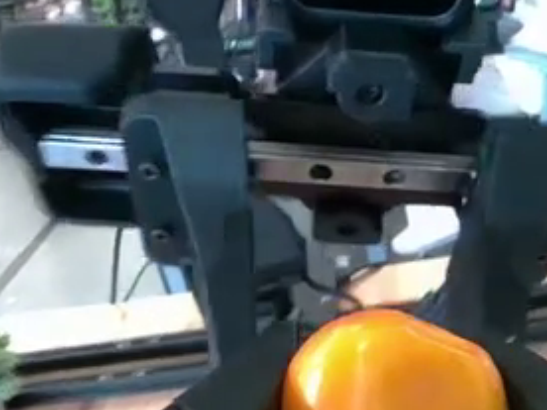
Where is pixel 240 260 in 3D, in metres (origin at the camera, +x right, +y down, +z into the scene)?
(-0.007, 0.012, 0.143)

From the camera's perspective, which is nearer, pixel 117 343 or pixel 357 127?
pixel 357 127

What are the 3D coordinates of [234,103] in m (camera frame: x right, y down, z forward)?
(-0.009, -0.023, 0.151)

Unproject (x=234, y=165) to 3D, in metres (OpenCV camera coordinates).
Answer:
(-0.009, -0.009, 0.150)

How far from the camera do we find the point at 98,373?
0.696m

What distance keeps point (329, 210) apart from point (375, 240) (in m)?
0.018

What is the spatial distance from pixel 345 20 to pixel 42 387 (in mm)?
639

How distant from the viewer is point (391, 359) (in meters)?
0.076

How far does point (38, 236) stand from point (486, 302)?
12.279 ft

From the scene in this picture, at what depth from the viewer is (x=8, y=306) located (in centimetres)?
296.9

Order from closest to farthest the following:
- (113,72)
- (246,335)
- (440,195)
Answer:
(246,335), (113,72), (440,195)

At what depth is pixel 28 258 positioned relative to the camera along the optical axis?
338.2 centimetres

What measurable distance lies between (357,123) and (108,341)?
0.636m

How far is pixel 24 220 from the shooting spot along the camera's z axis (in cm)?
391.0

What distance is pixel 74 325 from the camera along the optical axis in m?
0.816

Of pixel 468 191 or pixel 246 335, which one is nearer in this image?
pixel 246 335

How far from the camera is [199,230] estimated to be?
14.7 centimetres

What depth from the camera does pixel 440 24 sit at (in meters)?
0.165

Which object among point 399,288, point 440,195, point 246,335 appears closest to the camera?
point 246,335

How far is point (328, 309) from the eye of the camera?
26.46 inches

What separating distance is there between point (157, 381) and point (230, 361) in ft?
2.001

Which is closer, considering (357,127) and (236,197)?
(236,197)

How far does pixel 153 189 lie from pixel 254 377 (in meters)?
0.092
